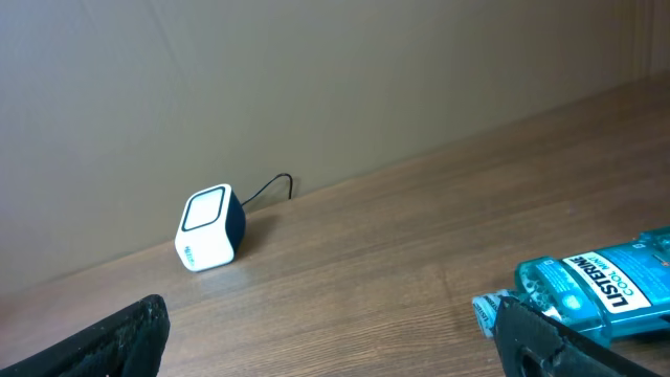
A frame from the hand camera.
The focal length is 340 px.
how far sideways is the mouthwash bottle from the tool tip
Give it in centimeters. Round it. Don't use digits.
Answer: eighteen centimetres right
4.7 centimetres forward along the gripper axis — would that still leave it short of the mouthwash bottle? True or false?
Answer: true
